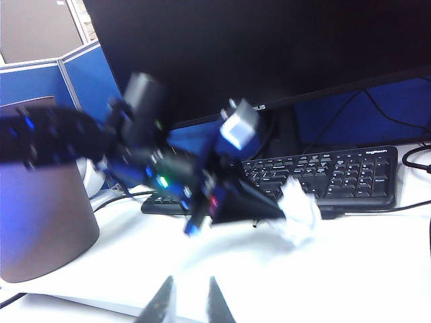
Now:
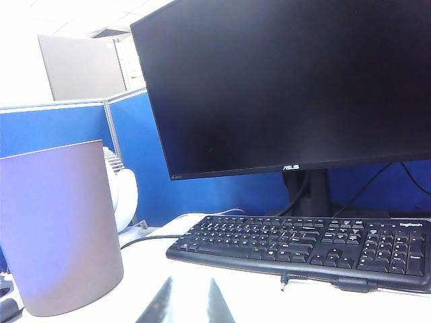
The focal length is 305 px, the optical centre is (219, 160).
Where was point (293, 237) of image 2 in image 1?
[264, 177]
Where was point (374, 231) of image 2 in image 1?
[341, 162]
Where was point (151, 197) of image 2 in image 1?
hidden
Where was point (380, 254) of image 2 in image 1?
[346, 182]
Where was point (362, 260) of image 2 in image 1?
[329, 189]
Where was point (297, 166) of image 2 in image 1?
[263, 106]
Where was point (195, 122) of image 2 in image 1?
[154, 71]
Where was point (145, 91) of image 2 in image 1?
[98, 45]
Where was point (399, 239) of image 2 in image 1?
[364, 166]
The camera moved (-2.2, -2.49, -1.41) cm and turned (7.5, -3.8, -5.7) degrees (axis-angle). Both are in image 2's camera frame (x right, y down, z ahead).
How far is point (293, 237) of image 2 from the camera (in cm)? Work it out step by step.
Same point in image 1: (264, 177)
Lens distortion: small
With the camera's turn undone = (264, 177) rotated by (-7.5, 3.8, 5.7) degrees = (282, 224)
Disparity in y = 224 - 237 = -13 px
Pixels from centre = 224 - 160 = 64 px
Depth = (focal length * move down - pixels from centre * move ahead) / disparity = (305 * (-2.49) - 64 * (-1.41)) / (-13) = (-759.45 - (-90.24)) / (-13) = -669.21 / (-13) = 51.5 cm
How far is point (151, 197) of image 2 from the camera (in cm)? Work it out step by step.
Same point in image 1: hidden, so can't triangulate
Depth by eye ≈ 100.1 cm
